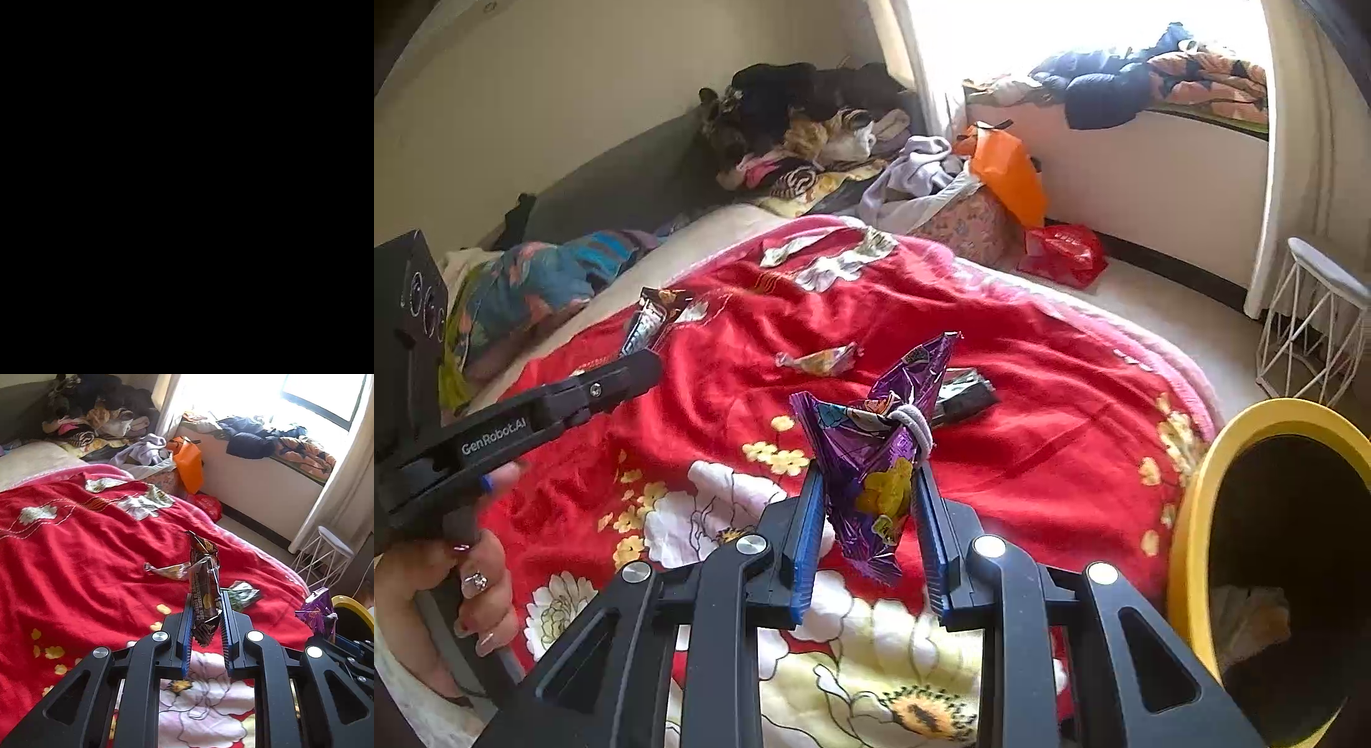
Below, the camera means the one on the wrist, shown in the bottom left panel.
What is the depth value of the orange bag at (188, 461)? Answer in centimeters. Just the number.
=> 132.6
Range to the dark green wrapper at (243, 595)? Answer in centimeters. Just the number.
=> 28.4
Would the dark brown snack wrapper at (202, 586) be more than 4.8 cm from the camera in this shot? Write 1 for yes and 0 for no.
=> 1
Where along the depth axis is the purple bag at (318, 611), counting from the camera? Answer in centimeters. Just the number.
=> 15.0
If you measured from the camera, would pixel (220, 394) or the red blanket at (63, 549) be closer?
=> red blanket at (63, 549)
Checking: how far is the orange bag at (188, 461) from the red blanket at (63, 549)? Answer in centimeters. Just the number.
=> 130.6
